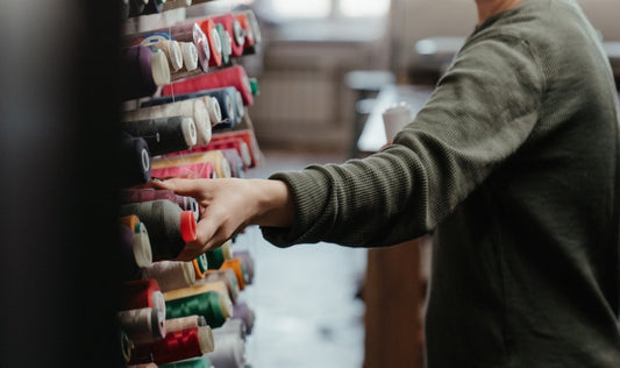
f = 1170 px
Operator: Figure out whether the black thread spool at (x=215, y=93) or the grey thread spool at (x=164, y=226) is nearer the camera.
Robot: The grey thread spool.
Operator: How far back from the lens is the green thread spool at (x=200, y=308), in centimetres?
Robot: Around 188.7 cm.
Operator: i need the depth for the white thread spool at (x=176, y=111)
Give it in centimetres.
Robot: Around 182.3 cm.
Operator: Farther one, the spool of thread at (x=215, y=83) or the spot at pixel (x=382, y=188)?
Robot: The spool of thread at (x=215, y=83).
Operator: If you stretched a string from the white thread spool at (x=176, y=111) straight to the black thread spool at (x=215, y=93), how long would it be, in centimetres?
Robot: Around 16.3 cm.
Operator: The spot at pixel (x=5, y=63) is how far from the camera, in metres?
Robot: Around 1.111 m.
